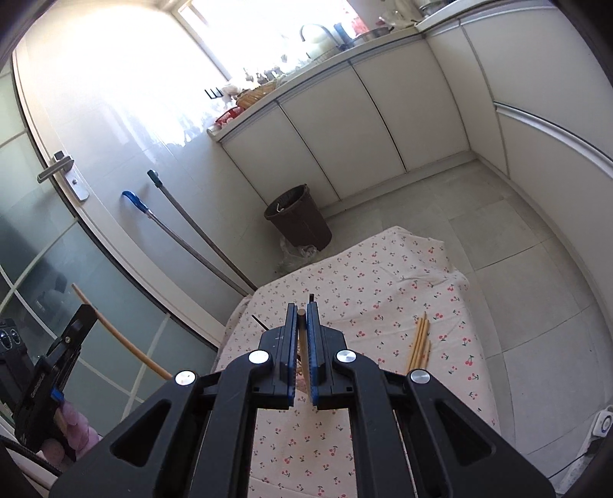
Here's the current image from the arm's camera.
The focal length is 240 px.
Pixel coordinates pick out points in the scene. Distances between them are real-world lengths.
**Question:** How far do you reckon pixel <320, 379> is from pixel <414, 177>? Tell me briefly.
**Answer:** Around 1.282 m.

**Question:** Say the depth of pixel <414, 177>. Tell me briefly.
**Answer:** I'd say 1.118 m.

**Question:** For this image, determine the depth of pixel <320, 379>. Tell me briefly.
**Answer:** Its depth is about 0.072 m.

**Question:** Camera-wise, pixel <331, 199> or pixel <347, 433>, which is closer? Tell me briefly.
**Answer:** Pixel <347, 433> is closer.

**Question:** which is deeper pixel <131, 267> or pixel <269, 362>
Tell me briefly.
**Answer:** Pixel <131, 267> is further.

